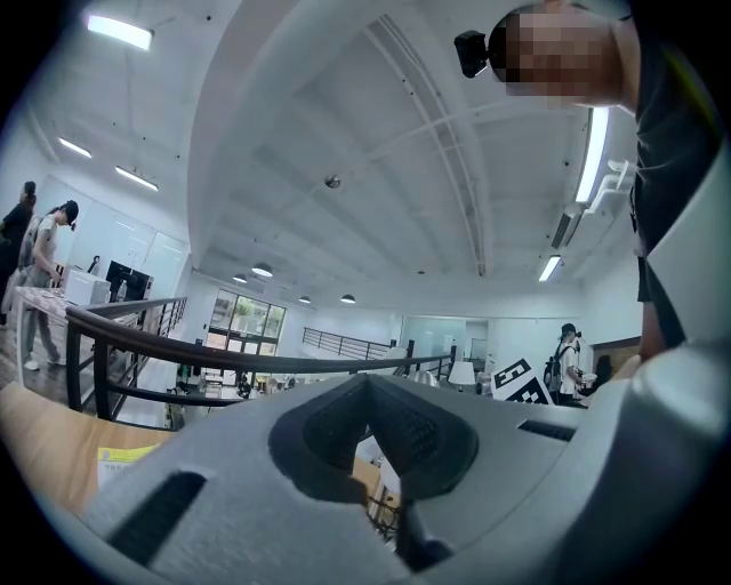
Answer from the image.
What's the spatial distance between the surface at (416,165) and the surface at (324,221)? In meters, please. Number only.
2.579
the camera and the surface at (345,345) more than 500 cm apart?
Yes
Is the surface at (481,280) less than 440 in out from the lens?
Yes
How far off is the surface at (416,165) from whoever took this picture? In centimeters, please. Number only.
223.4
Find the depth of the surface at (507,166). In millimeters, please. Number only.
1681
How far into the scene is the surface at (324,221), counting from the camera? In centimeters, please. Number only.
408.4
